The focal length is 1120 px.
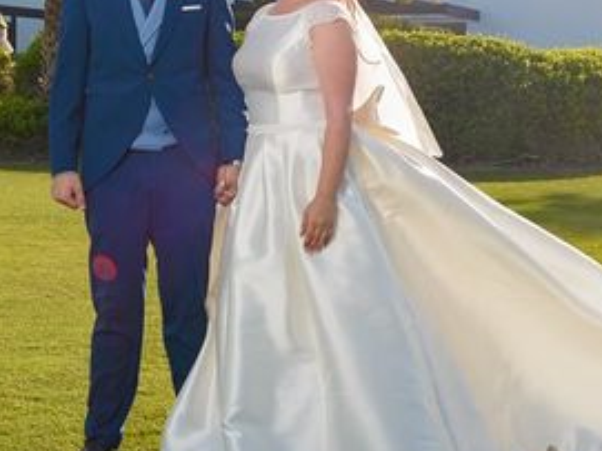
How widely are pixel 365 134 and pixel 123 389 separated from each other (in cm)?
127

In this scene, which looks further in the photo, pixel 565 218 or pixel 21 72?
pixel 21 72

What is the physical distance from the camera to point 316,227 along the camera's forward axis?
12.3 ft

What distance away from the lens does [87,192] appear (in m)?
3.97

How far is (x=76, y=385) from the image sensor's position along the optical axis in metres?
5.07

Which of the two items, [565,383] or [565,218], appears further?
[565,218]

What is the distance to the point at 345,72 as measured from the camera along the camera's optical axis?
149 inches

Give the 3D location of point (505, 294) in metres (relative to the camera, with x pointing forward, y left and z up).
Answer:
(4.03, -0.72, -0.24)

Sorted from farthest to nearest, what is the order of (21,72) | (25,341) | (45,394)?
(21,72)
(25,341)
(45,394)

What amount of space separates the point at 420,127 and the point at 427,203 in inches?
17.0

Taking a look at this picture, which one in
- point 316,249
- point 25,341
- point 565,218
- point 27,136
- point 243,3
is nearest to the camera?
point 316,249

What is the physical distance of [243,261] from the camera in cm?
388

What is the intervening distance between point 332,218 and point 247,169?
39cm

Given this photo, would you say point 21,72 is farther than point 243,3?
No

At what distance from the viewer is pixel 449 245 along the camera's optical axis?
13.1 ft

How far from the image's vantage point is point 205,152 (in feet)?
13.0

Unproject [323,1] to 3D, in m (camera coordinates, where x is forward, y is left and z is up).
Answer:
(3.87, -0.08, 0.79)

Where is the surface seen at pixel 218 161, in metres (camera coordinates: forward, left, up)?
(4.00, 0.30, 0.23)

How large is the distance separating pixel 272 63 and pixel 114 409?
137 cm

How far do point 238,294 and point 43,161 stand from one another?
42.9ft

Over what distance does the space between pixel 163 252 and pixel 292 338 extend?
0.59 meters

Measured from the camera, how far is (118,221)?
3932mm

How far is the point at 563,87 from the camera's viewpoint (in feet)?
57.8
